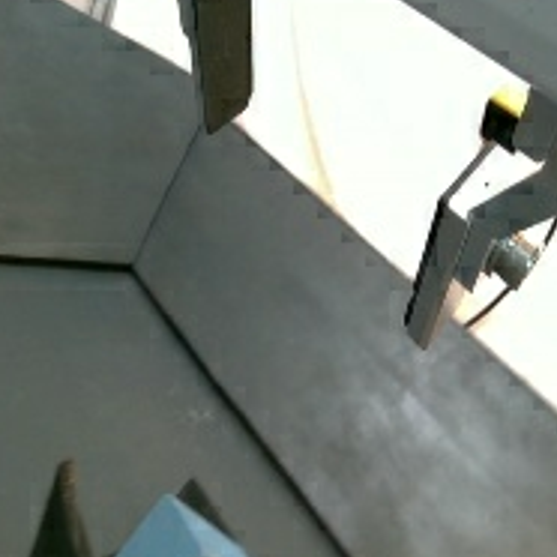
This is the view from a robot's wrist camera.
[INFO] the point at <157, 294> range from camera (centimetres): 50.5
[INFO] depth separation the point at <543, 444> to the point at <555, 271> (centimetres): 10.2
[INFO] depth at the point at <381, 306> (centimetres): 47.1
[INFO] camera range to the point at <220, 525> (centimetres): 28.0
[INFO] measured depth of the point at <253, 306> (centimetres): 48.3
